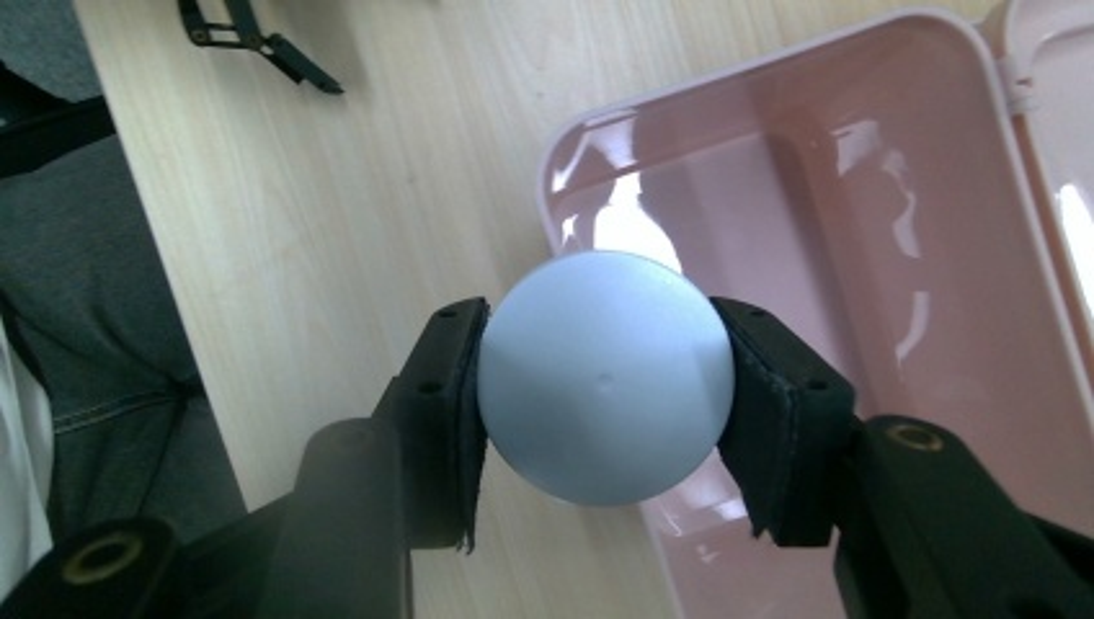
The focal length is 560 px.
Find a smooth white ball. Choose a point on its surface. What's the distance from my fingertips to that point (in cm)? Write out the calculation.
Where the fingertips would meet: pixel (590, 341), depth: about 11.2 cm
Smooth white ball: pixel (605, 354), depth: about 8.5 cm
Forward = object depth - fingertip depth = 8.5 - 11.2 = -2.7 cm
Right of the fingertips: about 0.0 cm
Down from the fingertips: about 0.0 cm
Straight-line distance = sqrt(forward^2 + right^2 + down^2) = sqrt((-2.7)^2 + 0.0^2 + 0.0^2) = 2.7 cm
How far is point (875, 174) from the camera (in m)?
0.26
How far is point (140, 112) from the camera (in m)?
0.31
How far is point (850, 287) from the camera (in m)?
0.31
